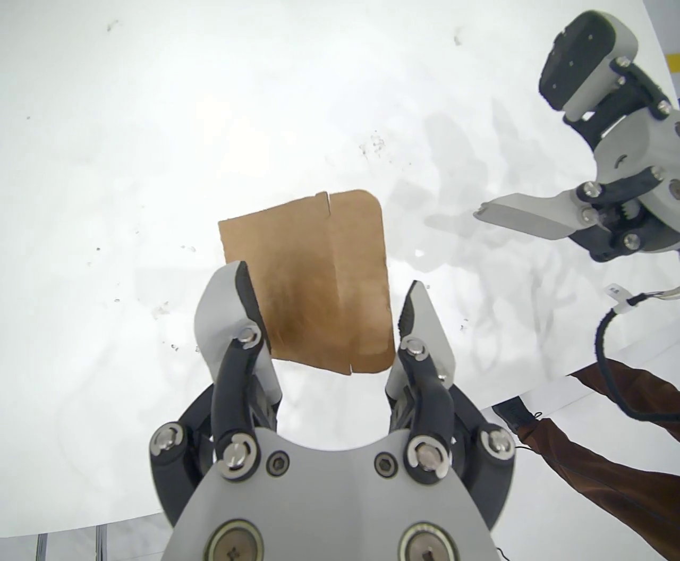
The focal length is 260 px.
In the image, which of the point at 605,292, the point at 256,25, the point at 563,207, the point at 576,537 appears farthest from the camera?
the point at 576,537

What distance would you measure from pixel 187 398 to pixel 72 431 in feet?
0.412

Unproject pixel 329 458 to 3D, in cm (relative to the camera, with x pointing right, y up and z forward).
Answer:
(0.0, -4.0, 5.7)

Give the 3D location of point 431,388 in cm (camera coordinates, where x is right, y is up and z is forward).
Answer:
(3.1, -3.1, 7.6)

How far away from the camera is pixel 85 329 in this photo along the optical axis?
8.82 inches

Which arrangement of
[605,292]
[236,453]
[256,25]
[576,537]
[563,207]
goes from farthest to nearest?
[576,537]
[605,292]
[256,25]
[563,207]
[236,453]

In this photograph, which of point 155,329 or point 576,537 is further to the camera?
point 576,537

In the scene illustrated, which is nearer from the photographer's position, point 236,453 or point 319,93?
point 236,453

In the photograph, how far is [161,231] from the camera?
0.732ft

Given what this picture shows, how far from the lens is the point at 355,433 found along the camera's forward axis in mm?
252

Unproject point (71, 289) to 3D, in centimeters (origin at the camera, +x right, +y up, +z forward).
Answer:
(-23.8, -0.3, 22.0)

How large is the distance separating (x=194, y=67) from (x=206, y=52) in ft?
0.058

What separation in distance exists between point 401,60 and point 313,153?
4.86 inches

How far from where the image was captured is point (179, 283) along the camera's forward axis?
228mm

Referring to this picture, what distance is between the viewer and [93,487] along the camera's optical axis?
0.235m

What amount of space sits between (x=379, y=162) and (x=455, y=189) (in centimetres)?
7.9

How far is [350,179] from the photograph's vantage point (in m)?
0.233

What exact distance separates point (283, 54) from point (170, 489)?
30.5 cm

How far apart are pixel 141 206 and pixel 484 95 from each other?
33.9 cm

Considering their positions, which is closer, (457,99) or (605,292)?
(457,99)

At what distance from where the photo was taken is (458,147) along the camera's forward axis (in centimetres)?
23.8

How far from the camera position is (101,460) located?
0.234 metres

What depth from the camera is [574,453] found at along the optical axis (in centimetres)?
71.5
